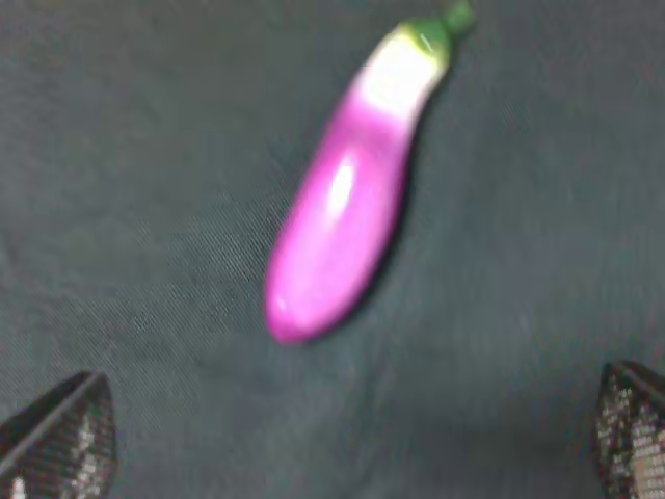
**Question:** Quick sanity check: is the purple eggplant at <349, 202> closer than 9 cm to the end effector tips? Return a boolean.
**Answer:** False

